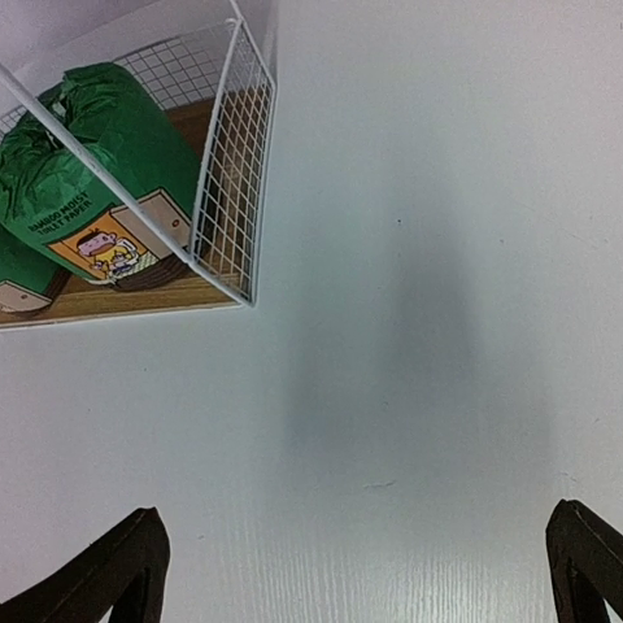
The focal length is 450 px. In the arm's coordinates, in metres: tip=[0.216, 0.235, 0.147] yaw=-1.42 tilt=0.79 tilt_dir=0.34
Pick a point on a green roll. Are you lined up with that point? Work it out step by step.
Green roll: at (51, 201)
Going straight down, the gripper lands at: (408, 486)
Offset right in the picture: about -0.162 m
Offset up in the picture: about 0.134 m
Picture right, in the arm's axes = (cos(yaw), sin(yaw)) = (cos(-1.42), sin(-1.42)) = (0.150, -0.989)
Picture up, in the arm's axes = (-sin(yaw), cos(yaw)) = (0.989, 0.150)
Move = offset right * picture right + offset up * picture up = -0.162 * (0.150, -0.989) + 0.134 * (0.989, 0.150) = (0.108, 0.180) m
Target = tip + move = (0.216, 0.235) + (0.108, 0.180) = (0.324, 0.415) m
Distance to move = sqrt(0.108^2 + 0.180^2) = 0.210 m
Lined up (within 0.02 m)? 0.210 >= 0.02, so no
